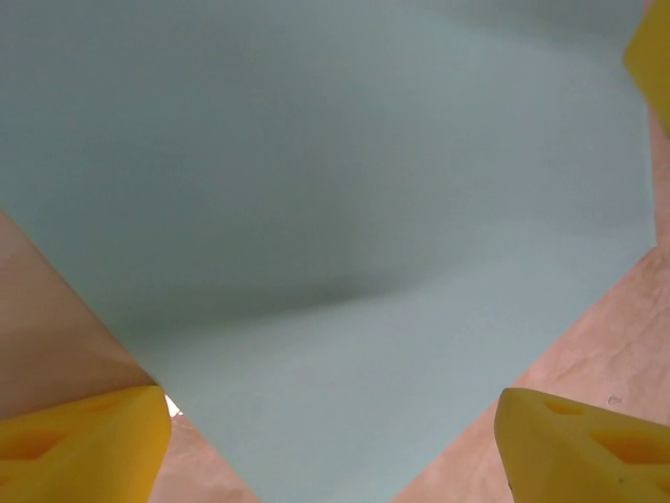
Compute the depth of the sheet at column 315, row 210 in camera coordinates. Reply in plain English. 99 millimeters or so.
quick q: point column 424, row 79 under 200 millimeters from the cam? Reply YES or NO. YES
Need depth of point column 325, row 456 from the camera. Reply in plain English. Close to 120 millimeters.
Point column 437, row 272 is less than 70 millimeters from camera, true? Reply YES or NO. NO
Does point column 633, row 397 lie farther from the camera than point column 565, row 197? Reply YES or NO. YES
